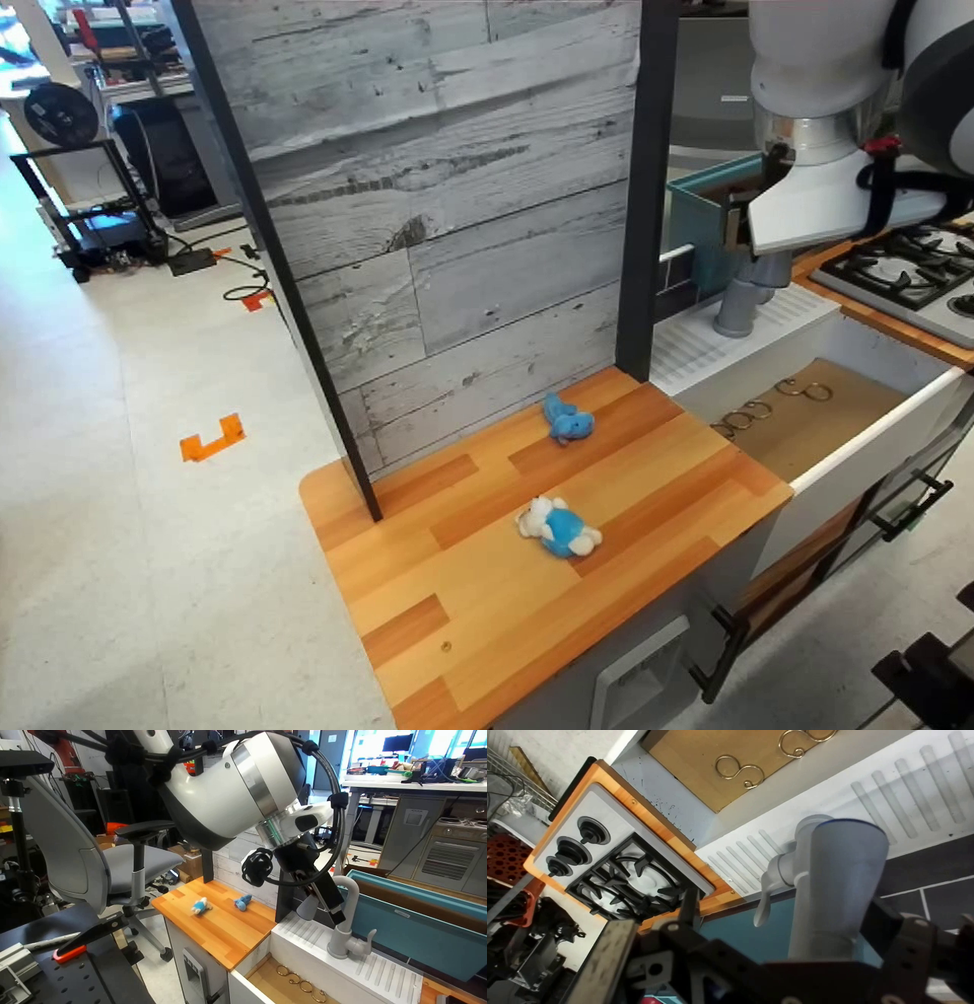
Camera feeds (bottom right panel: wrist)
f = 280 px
Operator: distance from camera to pixel <676, 991> in inches? Roughly is fine.
Robot: Relative to the camera, pixel <676, 991> sits at a depth of 4 in.
Operator: Measured from the camera, is pixel <719, 933> farther than pixel <500, 788>?
Robot: no
Operator: What's the depth to pixel <550, 969> in inches? Roughly is fine.
Robot: From the viewpoint of this photo, pixel <550, 969> is 116 in away.
Operator: Tell me the distance from the viewpoint to pixel <501, 807>. In inches, please. Roughly is fine.
Robot: Relative to the camera, pixel <501, 807> sits at a depth of 43 in.
Operator: Quick check: how far is pixel <545, 917> from pixel <501, 807> in inches? Roughly is fine.
Robot: distance from pixel <545, 917> to pixel <501, 807> is roughly 53 in
Operator: In this photo, does pixel <545, 917> lie less than 62 in from the point the shot was taken from?
Robot: no
